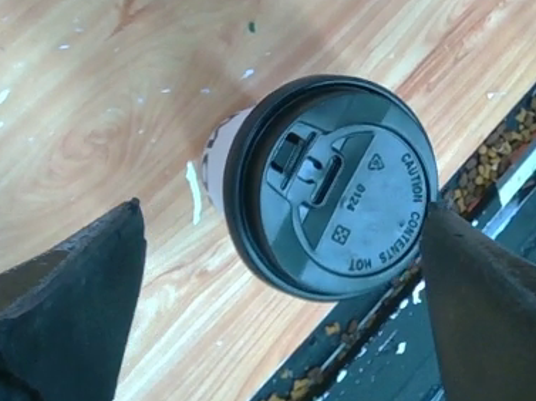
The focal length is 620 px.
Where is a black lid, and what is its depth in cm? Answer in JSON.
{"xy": [329, 179], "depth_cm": 23.0}
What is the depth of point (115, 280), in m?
0.119
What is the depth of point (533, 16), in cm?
40.9
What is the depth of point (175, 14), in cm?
32.4
